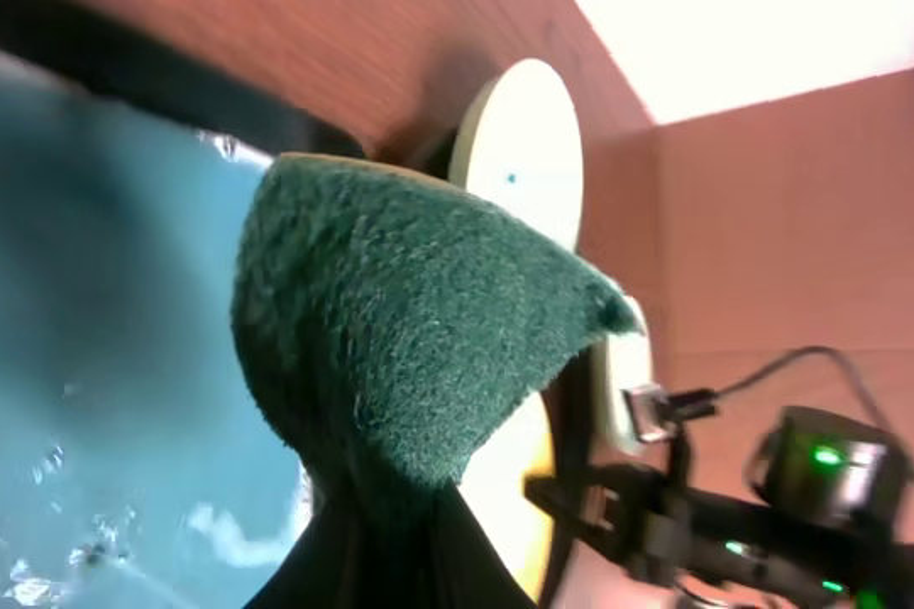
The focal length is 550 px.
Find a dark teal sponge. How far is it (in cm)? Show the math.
Location: (417, 310)
Edge pixels: (262, 410), (497, 209)
Apparent span = √((497 − 262)² + (410 − 209)²) = 309 px
True span ≈ 5.2 cm
Distance from the camera = focal length × true span / apparent span = 550 × 5.2 / 309 = 9.3 cm
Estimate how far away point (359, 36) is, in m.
0.30
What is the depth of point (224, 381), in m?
0.21
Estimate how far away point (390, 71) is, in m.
0.33
